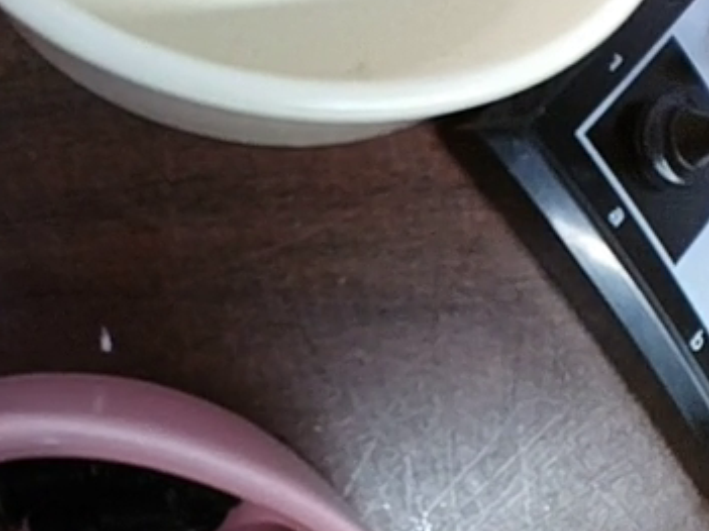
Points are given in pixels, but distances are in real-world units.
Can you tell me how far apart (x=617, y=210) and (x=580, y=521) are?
0.069 m

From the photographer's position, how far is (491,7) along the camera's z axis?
0.101m

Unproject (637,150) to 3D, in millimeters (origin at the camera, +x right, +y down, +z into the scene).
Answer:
(51, -21, 115)

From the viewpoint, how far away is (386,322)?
123mm

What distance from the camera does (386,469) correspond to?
125 mm

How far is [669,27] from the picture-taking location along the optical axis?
11.8 cm

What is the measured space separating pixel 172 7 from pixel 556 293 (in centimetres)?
8.9

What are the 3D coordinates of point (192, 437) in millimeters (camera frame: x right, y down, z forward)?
(-20, 21, 80)

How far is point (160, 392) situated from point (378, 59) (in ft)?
0.206

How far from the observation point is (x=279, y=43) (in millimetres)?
104

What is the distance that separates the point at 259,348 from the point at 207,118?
4.1 cm

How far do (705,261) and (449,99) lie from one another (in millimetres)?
72

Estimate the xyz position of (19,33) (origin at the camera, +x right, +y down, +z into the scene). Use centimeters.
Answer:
(-5.7, -4.1, 10.2)

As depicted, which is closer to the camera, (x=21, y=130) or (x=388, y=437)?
(x=21, y=130)

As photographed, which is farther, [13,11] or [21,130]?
[21,130]

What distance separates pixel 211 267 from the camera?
0.375 ft

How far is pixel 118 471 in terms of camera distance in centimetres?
9.6

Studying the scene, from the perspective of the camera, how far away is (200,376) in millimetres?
115

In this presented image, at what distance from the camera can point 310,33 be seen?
0.105 metres

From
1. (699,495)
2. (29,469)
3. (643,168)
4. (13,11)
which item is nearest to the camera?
(13,11)

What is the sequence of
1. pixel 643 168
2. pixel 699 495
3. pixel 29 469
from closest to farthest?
pixel 29 469
pixel 643 168
pixel 699 495

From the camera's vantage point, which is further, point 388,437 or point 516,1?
point 388,437
